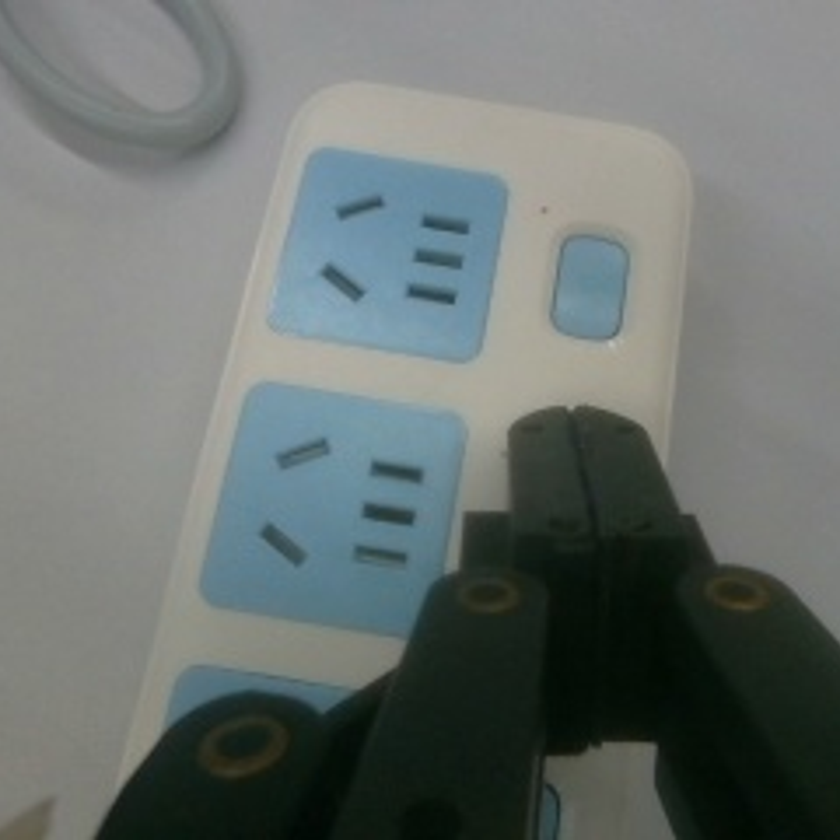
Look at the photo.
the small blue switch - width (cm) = 1.1
